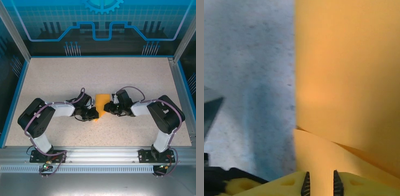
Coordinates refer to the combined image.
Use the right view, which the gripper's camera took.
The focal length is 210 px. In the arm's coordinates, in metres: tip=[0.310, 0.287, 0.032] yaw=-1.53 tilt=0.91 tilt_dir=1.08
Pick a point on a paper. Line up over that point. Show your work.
Paper: at (388, 69)
Going straight down, the gripper lands at: (354, 169)
Error right in the image ≈ 0.019 m
Error up in the image ≈ 0.048 m
Image right, in the arm's axes = (cos(yaw), sin(yaw)) = (cos(-1.53), sin(-1.53)) = (0.041, -0.999)
Image up, in the arm's axes = (-sin(yaw), cos(yaw)) = (0.999, 0.041)
Move = error right × image right + error up × image up = 0.019 × (0.041, -0.999) + 0.048 × (0.999, 0.041) = (0.049, -0.017) m
New position = tip + move = (0.310, 0.287) + (0.049, -0.017) = (0.359, 0.270) m
Length of the move = √(0.049² + (-0.017)²) = 0.052 m
Lined up before moving (within 0.02 m)? 0.052 ≥ 0.02, so no
